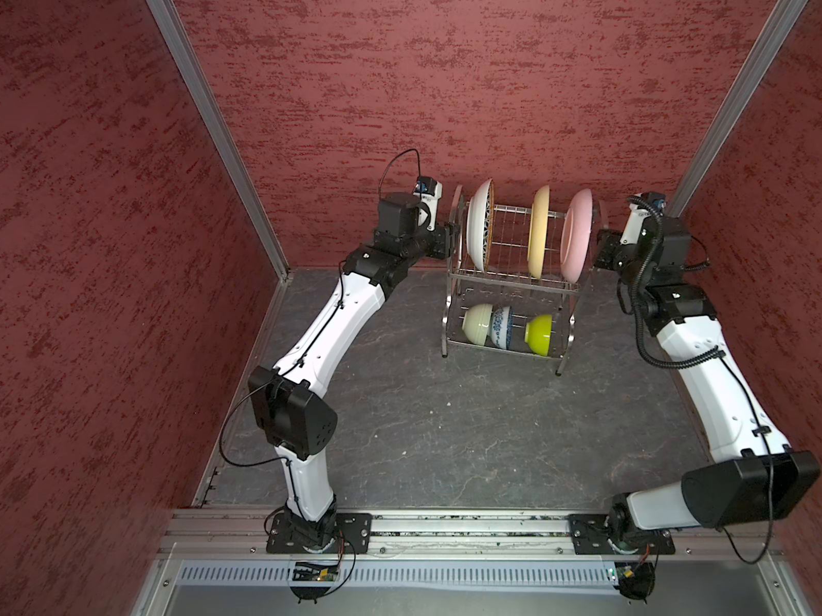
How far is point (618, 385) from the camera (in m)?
0.978
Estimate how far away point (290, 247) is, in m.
1.201
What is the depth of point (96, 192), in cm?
59.9
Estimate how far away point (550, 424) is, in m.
0.910
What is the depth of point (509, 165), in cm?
97.1
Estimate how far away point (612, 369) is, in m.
1.004
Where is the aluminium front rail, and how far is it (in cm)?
(410, 548), 74.5 cm
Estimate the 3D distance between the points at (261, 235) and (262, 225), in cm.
3.7
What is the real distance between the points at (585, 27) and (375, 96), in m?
0.454
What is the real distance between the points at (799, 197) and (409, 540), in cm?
101.0
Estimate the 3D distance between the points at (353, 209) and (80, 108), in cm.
58.8
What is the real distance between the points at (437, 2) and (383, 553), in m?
1.071
